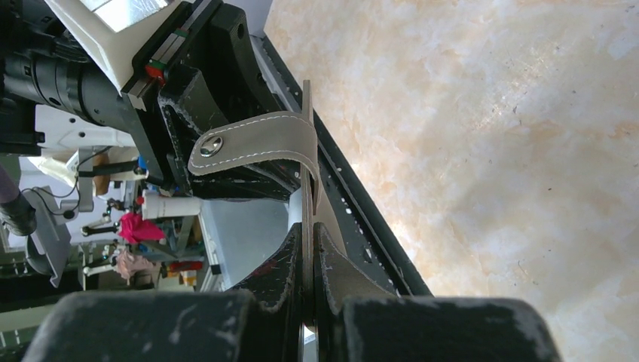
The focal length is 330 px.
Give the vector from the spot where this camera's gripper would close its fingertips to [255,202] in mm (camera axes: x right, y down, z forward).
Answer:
(-131, 20, 532)

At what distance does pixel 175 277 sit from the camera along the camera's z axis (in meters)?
4.257

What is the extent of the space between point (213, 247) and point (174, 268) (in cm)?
356.6

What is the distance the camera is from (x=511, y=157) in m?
0.267

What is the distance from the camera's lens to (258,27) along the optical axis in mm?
690

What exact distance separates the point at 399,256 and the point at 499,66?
0.215 metres

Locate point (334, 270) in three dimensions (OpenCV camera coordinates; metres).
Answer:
(0.004, 0.024, 0.090)

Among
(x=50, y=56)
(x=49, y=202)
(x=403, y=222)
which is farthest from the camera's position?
(x=49, y=202)

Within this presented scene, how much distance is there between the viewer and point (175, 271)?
4.084 m

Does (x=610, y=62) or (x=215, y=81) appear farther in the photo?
(x=610, y=62)

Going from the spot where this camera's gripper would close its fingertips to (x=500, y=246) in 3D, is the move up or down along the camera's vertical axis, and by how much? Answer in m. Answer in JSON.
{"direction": "down", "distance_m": 0.034}

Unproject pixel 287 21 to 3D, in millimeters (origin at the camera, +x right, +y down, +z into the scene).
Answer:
(-58, -290, 583)

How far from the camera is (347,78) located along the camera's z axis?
0.442 m

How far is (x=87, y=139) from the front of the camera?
412 mm

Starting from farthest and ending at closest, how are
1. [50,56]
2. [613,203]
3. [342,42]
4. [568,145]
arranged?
[342,42] > [568,145] > [613,203] > [50,56]

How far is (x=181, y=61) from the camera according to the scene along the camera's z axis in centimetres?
14.8

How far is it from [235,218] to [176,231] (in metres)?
3.332

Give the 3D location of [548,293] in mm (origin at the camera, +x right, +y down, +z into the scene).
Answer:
(174, 84, 245)

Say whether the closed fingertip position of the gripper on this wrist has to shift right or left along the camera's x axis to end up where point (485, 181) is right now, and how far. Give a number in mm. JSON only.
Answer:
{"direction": "right", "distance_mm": 150}

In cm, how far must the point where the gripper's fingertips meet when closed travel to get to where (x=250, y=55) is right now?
10.4

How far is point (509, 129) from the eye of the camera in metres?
0.269

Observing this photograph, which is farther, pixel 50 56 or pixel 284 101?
pixel 284 101

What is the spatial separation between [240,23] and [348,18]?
31.8cm

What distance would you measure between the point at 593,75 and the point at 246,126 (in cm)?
24.5

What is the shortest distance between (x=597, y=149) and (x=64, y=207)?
1.002 meters

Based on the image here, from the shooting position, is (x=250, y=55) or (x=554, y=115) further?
(x=554, y=115)

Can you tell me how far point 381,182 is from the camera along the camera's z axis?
15.36 inches
